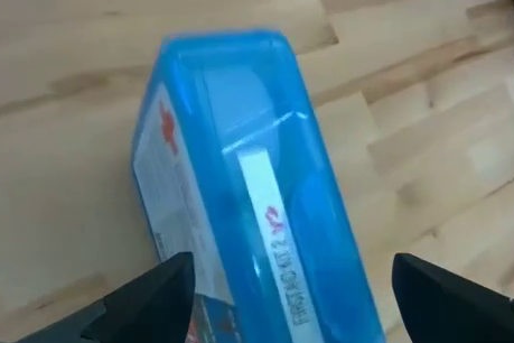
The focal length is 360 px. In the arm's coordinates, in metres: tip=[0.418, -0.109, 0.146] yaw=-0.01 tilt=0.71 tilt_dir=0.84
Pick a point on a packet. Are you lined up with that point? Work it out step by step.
Packet: pixel (271, 213)
Going straight down, the gripper lands at: (296, 268)
Gap right in the picture ≈ -0.013 m
Gap up in the picture ≈ 0.015 m
Picture right, in the arm's axes = (cos(yaw), sin(yaw)) = (cos(-0.01), sin(-0.01)) = (1.000, -0.010)
Picture up, in the arm's axes = (-sin(yaw), cos(yaw)) = (0.010, 1.000)
Move = gap right × picture right + gap up × picture up = -0.013 × (1.000, -0.010) + 0.015 × (0.010, 1.000) = (-0.013, 0.015) m
New position = tip + move = (0.418, -0.109) + (-0.013, 0.015) = (0.405, -0.094) m
Length of the move = √((-0.013)² + 0.015²) = 0.01985 m
Lined up (within 0.02 m)? 0.01985 < 0.02, so yes
